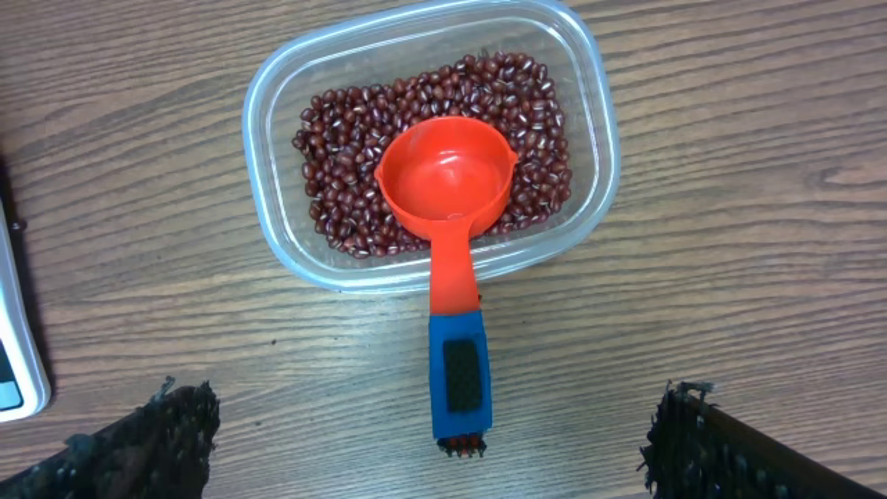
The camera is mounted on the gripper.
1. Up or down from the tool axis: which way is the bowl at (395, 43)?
up
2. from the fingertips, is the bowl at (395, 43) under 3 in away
no
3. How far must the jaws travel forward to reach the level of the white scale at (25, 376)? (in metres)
0.133 m
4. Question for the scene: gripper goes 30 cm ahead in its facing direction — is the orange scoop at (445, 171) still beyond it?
no
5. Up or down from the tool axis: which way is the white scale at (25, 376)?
down
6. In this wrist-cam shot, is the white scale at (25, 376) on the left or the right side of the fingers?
left
